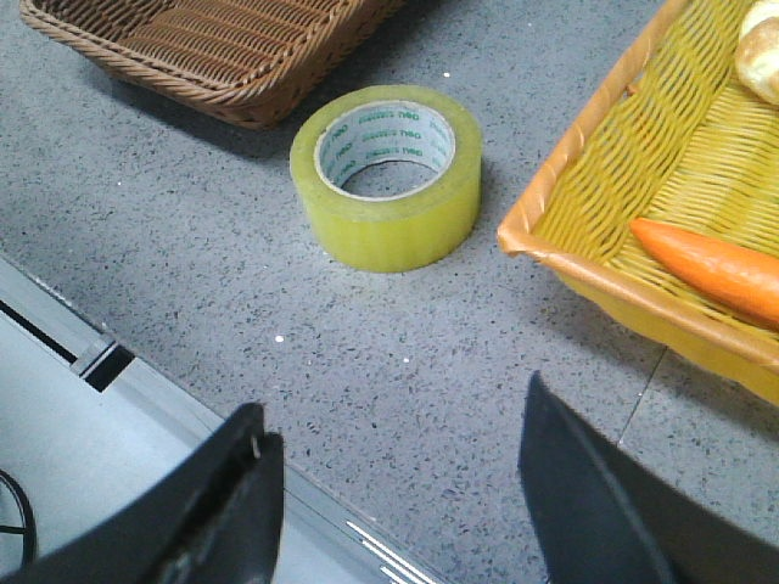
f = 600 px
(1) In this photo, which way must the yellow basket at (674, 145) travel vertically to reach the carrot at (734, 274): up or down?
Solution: Down
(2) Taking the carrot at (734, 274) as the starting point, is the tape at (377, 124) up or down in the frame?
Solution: Up
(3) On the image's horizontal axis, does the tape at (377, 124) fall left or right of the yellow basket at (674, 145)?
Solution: Left
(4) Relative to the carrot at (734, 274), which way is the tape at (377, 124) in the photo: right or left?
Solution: Left
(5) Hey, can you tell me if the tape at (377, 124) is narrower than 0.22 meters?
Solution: Yep
